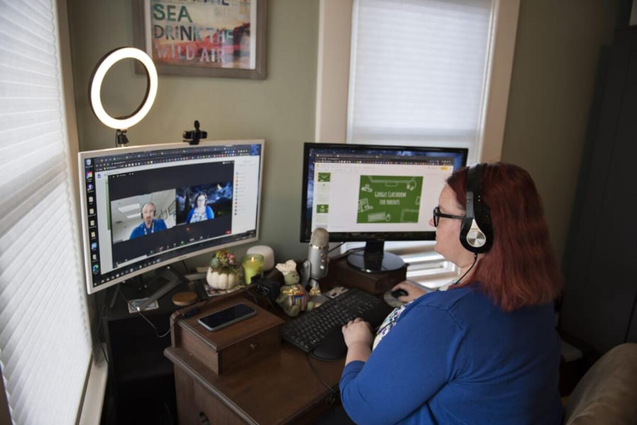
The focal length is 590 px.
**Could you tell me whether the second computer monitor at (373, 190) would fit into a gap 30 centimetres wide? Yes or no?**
no

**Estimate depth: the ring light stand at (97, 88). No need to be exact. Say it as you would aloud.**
one hundred fifty-four centimetres

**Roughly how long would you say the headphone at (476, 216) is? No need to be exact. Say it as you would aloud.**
nineteen centimetres

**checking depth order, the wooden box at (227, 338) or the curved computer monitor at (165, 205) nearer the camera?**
the wooden box

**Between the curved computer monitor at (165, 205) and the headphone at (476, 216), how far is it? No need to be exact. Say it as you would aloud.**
ninety centimetres

